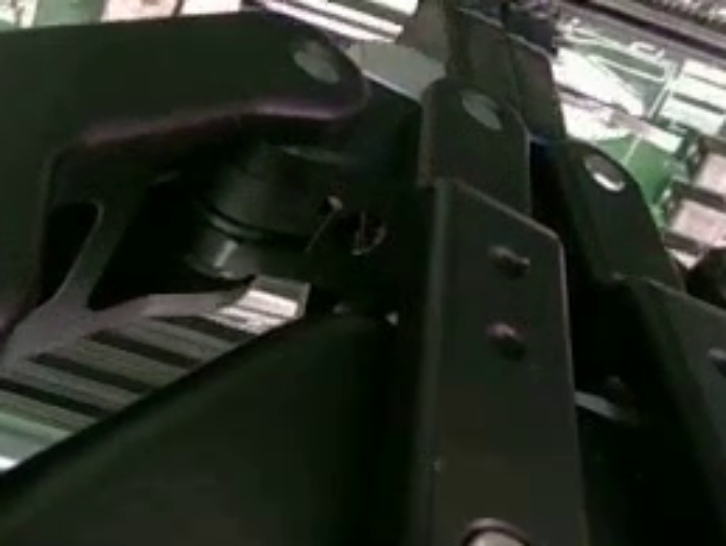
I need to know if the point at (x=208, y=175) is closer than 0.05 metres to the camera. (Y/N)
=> N
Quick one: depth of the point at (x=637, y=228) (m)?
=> Roughly 0.116 metres from the viewpoint.
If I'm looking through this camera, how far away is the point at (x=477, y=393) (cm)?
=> The camera is 7.6 centimetres from the point at (x=477, y=393).
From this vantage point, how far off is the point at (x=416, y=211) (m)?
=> The camera is 0.098 metres from the point at (x=416, y=211).
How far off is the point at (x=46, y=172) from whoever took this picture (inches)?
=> 3.2 inches.
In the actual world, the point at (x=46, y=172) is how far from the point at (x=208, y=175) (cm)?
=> approx 2.4 centimetres
